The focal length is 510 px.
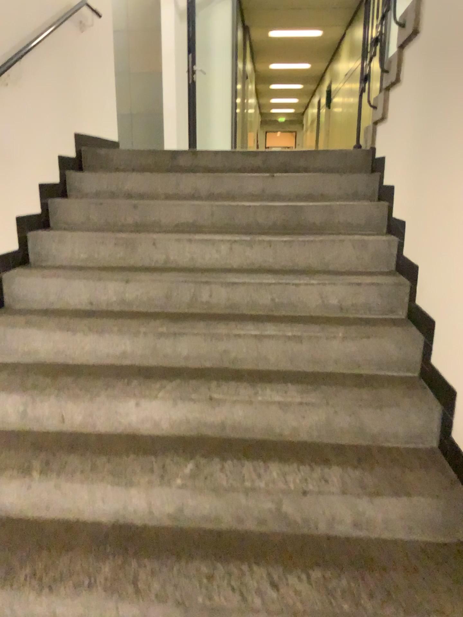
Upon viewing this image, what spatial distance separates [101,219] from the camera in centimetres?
295

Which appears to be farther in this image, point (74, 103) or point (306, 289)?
point (74, 103)

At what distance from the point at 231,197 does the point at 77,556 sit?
2.10m

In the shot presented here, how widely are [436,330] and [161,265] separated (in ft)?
4.54

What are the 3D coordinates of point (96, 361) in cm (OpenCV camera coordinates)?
(-55, 25, 211)

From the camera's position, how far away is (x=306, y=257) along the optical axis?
8.59 feet

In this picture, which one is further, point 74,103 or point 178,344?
point 74,103

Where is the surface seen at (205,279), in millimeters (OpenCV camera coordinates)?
(-129, -111, 2562)

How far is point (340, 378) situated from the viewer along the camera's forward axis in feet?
6.82

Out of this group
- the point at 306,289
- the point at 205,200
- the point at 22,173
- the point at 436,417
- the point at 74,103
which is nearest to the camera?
the point at 436,417

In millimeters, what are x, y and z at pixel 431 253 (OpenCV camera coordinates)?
(807, -195, 2043)

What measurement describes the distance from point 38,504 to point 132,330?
828mm

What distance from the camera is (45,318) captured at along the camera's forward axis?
95.3 inches

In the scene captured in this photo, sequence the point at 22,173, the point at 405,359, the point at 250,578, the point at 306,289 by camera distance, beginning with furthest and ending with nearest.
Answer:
the point at 22,173 > the point at 306,289 > the point at 405,359 > the point at 250,578

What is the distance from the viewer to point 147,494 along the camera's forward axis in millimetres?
1657

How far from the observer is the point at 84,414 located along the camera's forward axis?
1904 mm

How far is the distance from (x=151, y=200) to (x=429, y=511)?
7.11 ft

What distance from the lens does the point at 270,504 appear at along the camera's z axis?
5.36 feet

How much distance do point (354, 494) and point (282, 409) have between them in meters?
0.41

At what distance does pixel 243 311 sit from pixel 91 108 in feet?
7.26

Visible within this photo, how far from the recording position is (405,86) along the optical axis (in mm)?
2418

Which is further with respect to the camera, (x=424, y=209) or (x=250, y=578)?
(x=424, y=209)

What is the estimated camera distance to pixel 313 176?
3.21 meters
